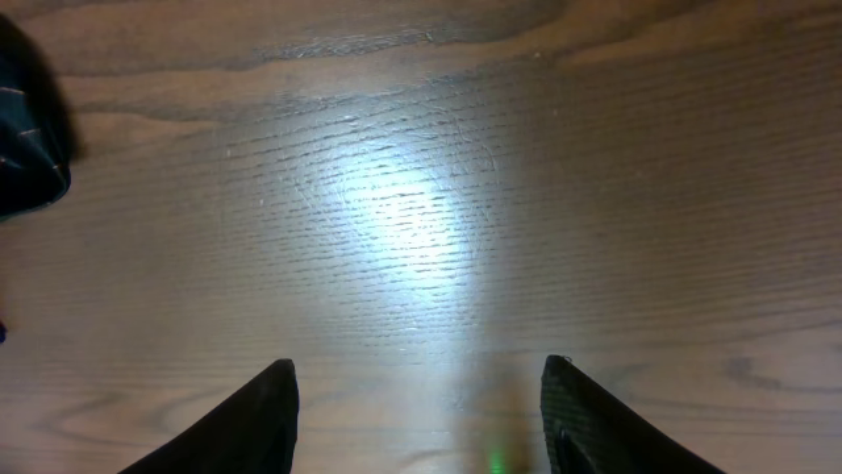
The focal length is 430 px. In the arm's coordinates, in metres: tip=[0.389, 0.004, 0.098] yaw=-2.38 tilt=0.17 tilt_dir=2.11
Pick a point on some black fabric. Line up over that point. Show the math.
Black fabric: at (36, 133)
Going straight down, the gripper lands at: (428, 173)
Offset right in the picture ≈ -0.165 m
Offset up in the picture ≈ 0.017 m
Picture right, in the arm's axes = (cos(yaw), sin(yaw)) = (cos(-2.38), sin(-2.38)) = (-0.724, -0.690)
Picture up, in the arm's axes = (-sin(yaw), cos(yaw)) = (0.690, -0.724)
Move = offset right × picture right + offset up × picture up = -0.165 × (-0.724, -0.690) + 0.017 × (0.690, -0.724) = (0.131, 0.102) m
Goal = tip + move = (0.389, 0.004) + (0.131, 0.102) = (0.520, 0.106) m
Distance to move = √(0.131² + 0.102²) = 0.166 m
Lined up already (within 0.02 m)? 0.166 ≥ 0.02, so no
